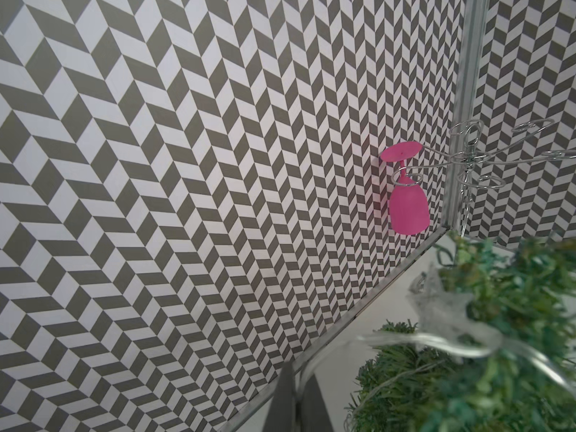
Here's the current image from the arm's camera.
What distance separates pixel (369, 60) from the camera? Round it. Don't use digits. seventeen inches
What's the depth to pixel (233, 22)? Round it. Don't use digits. twelve inches
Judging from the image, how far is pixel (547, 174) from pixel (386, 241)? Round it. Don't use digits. fifteen inches
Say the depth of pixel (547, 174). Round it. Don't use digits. twenty-three inches
